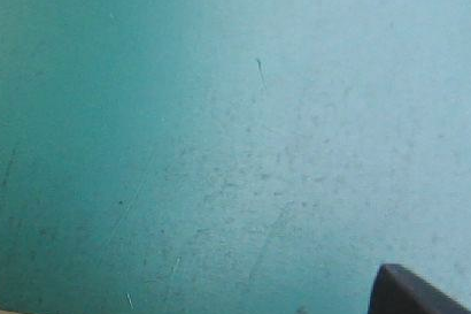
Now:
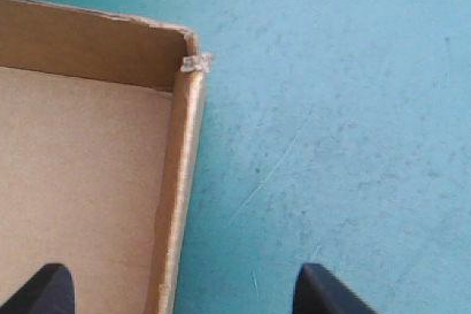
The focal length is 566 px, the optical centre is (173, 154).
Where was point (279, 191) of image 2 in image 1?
[140, 217]
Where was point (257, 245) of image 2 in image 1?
[128, 267]
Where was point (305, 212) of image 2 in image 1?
[163, 231]
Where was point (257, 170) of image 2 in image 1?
[120, 202]
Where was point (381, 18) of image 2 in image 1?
[202, 56]
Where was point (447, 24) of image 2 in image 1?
[256, 48]
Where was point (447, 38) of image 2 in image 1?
[258, 59]
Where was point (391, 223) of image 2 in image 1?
[236, 227]
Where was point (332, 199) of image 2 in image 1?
[184, 215]
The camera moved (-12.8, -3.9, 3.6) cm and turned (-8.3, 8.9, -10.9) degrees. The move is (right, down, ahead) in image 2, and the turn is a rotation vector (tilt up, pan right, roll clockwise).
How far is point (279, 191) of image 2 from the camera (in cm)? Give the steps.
Match in image 1: (140, 217)
Lens distortion: small
Corrected for the turn = (140, 217) rotated by (8.3, -8.9, 10.9) degrees = (47, 120)
Shift in x = 47 − 279 = -232 px
Pixels from centre = 47 − 173 = -126 px
Depth = (focal length × move right − pixels from centre × move ahead) / shift = (566 × (-12.8) − (-126) × 3.6) / (-232) = (-7244.8 − (-453.6)) / (-232) = -6791.2 / (-232) = 29.3 cm
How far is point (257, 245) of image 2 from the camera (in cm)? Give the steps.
Match in image 1: (128, 267)
Lens distortion: small
Corrected for the turn = (128, 267) rotated by (8.3, -8.9, 10.9) degrees = (26, 167)
Shift in x = 26 − 257 = -231 px
Pixels from centre = 26 − 173 = -147 px
Depth = (focal length × move right − pixels from centre × move ahead) / shift = (566 × (-12.8) − (-147) × 3.6) / (-231) = (-7244.8 − (-529.2)) / (-231) = -6715.6 / (-231) = 29.1 cm
